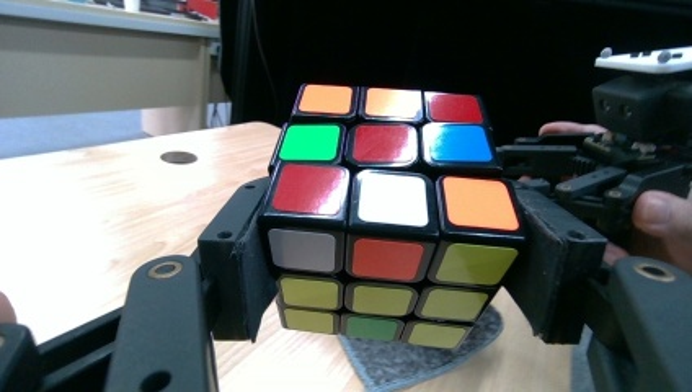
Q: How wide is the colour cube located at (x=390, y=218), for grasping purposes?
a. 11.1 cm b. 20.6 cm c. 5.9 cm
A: c
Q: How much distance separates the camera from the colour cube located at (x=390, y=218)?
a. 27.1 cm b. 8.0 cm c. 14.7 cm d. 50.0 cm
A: b
